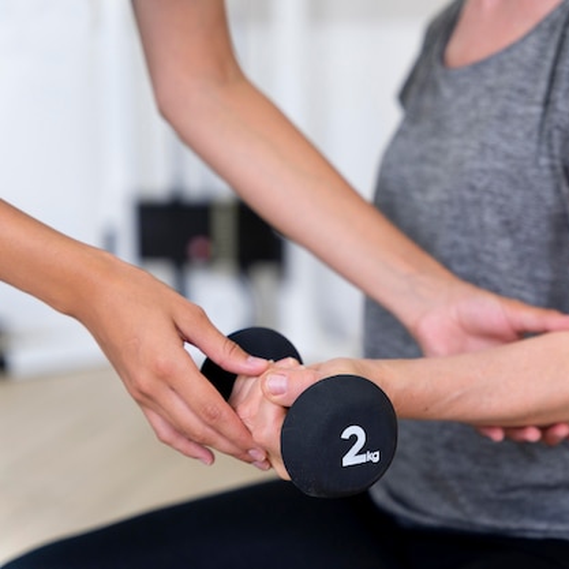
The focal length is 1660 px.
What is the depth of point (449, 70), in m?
1.582
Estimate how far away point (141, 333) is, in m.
1.256
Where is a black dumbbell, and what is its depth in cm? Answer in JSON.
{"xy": [324, 423], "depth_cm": 116.1}
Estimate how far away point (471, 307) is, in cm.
143.7
